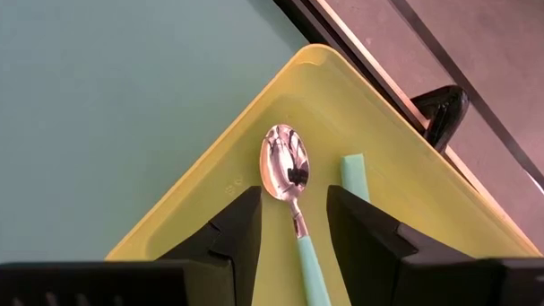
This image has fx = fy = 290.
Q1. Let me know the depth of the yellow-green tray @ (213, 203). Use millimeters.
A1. Roughly 210 millimeters.

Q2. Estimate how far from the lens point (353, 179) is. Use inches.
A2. Somewhere near 8.9 inches.

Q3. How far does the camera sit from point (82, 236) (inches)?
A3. Maybe 7.5 inches.

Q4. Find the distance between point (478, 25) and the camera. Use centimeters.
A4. Depth: 149.1 centimeters.

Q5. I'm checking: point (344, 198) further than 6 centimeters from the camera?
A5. Yes

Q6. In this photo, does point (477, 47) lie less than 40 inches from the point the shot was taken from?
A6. No

